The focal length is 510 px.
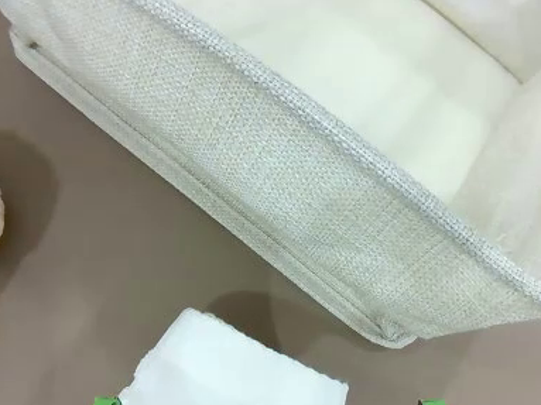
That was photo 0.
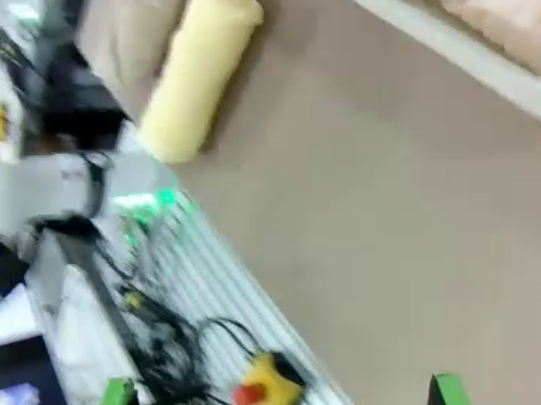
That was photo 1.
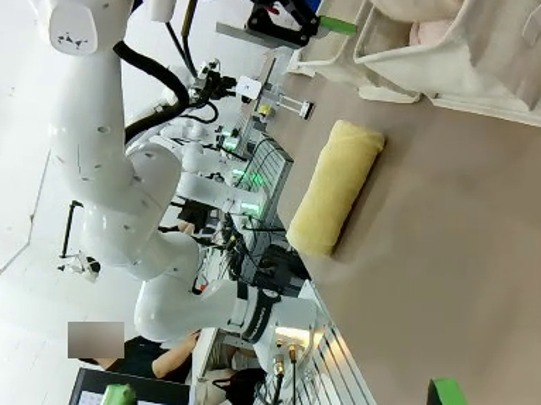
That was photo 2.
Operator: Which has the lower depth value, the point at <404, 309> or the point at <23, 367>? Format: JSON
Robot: {"value": "point at <404, 309>"}
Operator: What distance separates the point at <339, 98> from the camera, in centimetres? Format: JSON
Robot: {"value_cm": 106.8}
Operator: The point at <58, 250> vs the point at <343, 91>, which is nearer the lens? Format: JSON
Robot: {"value": "point at <343, 91>"}
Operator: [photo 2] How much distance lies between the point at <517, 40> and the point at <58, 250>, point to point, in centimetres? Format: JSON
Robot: {"value_cm": 501.0}
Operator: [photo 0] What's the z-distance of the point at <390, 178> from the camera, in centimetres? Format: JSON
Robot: {"value_cm": 14.5}
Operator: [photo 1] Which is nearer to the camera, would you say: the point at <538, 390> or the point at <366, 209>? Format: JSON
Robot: {"value": "point at <538, 390>"}
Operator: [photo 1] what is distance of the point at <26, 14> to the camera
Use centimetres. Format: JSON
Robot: {"value_cm": 165.7}
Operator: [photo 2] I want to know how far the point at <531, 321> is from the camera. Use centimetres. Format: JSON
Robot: {"value_cm": 34.9}
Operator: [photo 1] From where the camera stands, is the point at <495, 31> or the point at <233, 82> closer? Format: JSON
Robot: {"value": "point at <495, 31>"}
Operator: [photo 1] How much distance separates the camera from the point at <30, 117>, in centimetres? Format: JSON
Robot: {"value_cm": 189.6}
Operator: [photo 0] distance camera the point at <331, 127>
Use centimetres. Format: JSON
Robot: {"value_cm": 14.4}
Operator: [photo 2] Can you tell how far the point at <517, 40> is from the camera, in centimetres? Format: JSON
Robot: {"value_cm": 36.8}
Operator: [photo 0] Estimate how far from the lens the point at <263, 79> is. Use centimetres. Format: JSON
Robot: {"value_cm": 14.2}
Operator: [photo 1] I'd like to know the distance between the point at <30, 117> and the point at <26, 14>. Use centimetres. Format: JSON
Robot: {"value_cm": 43.0}
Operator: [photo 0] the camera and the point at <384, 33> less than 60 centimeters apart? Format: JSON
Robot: {"value": true}
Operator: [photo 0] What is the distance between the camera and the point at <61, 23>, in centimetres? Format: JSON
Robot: {"value_cm": 18.3}
